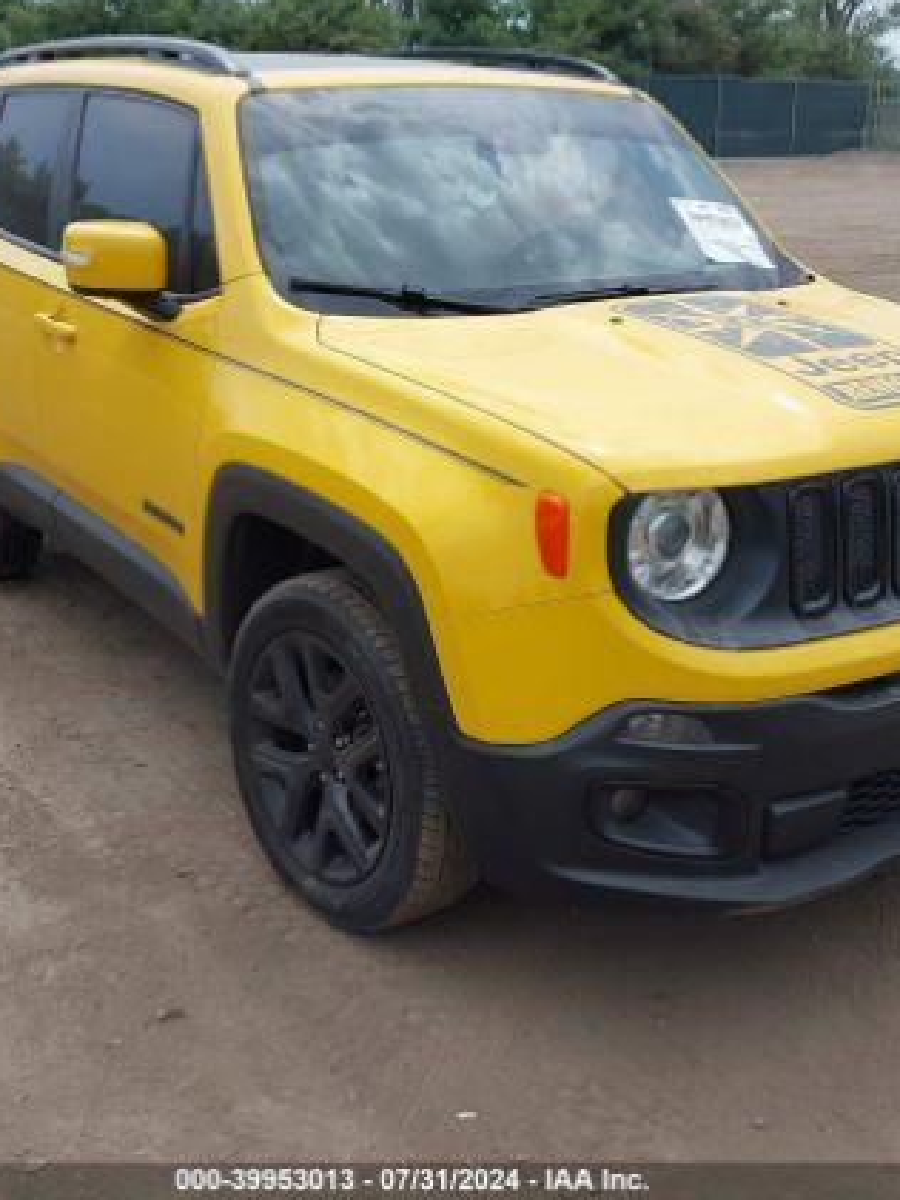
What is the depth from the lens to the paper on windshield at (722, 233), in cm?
419.5
